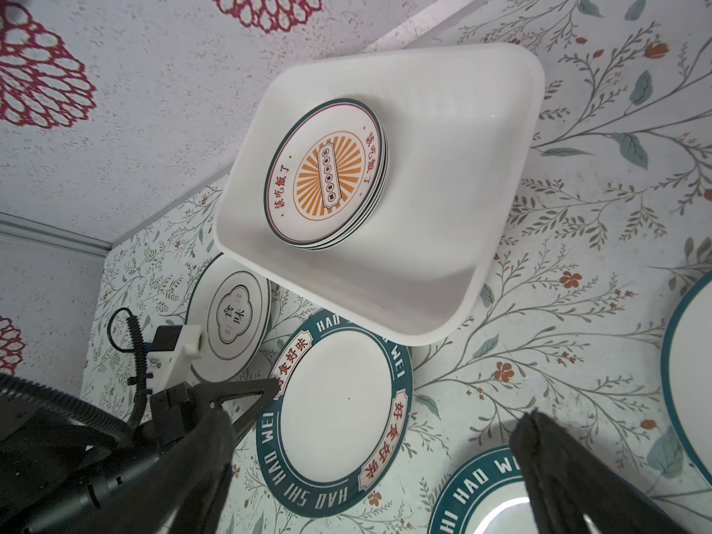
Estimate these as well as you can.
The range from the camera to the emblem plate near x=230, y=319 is forty-six centimetres.
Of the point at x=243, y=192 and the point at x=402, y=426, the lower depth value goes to the point at x=402, y=426.
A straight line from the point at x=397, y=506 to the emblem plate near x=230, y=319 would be thirty-two centimetres long.
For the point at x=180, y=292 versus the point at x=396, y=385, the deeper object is the point at x=180, y=292.
